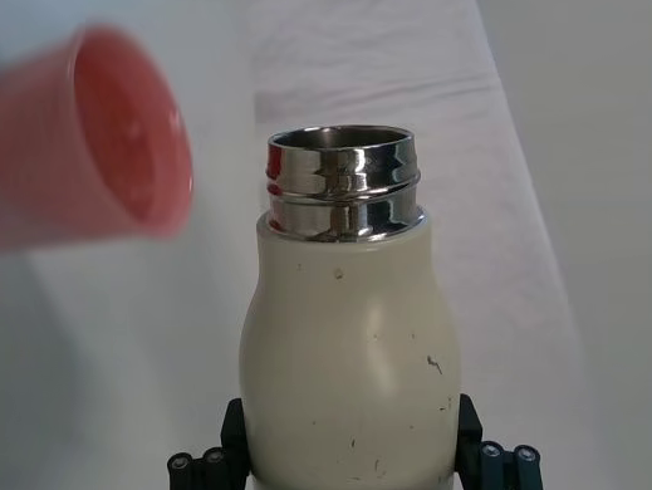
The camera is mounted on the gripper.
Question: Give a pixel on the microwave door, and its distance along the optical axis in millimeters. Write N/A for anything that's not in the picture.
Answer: N/A

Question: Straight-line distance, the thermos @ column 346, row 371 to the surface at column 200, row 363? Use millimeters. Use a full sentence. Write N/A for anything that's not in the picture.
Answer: As the crow flies, the thermos @ column 346, row 371 to the surface at column 200, row 363 is 234 millimeters.

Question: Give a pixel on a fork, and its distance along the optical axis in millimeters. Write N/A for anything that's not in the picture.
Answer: N/A

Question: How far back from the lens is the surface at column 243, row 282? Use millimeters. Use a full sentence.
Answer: The surface at column 243, row 282 has a depth from the camera of 451 millimeters.

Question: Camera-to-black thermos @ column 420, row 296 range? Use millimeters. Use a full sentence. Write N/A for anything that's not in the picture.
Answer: N/A

